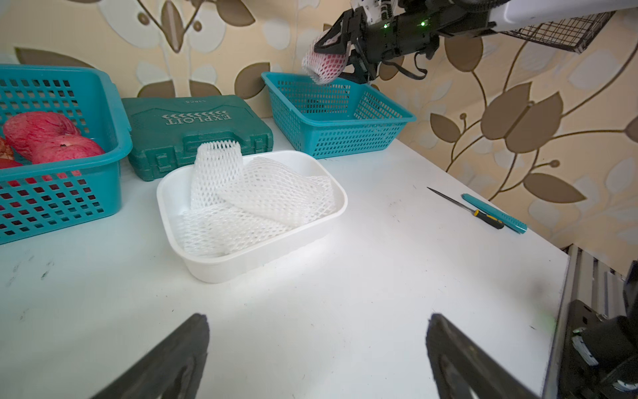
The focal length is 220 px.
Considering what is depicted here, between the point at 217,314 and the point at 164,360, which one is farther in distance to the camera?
the point at 217,314

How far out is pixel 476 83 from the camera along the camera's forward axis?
0.593m

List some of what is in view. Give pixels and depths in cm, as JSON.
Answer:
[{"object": "screwdriver", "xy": [482, 215], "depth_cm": 50.6}, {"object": "white tub", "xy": [254, 263], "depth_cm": 28.5}]

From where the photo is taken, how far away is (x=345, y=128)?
18.95 inches

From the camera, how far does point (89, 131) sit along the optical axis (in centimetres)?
38.8

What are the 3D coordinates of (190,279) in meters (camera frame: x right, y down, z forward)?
(-0.155, 0.093, 0.271)

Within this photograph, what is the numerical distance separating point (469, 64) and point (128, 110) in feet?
2.588

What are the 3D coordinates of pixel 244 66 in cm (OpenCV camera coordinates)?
(-17.9, -29.9, 54.4)

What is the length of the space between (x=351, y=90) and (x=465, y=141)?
371 mm

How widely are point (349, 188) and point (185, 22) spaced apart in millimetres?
441

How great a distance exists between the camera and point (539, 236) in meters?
0.517

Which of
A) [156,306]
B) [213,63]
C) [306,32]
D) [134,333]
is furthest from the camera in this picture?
[306,32]

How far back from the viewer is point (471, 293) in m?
0.354

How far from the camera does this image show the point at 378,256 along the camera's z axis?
0.364 m

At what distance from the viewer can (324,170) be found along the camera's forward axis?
0.386 meters

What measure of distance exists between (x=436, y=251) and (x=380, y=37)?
36.9 cm

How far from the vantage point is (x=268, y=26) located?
52.4 centimetres

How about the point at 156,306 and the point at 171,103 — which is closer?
the point at 156,306
